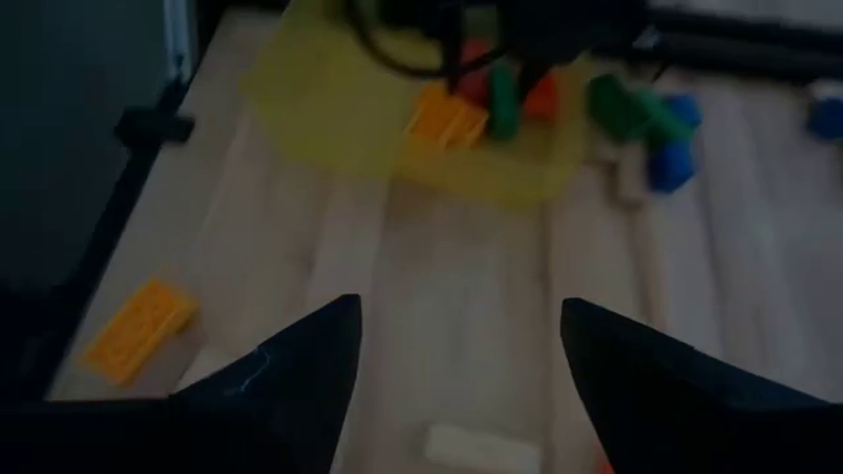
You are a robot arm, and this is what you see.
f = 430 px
Q1. Is the fingertip distance to the yellow brick near (138, 331) shorter than 12 centimetres? True or false?
A1. false

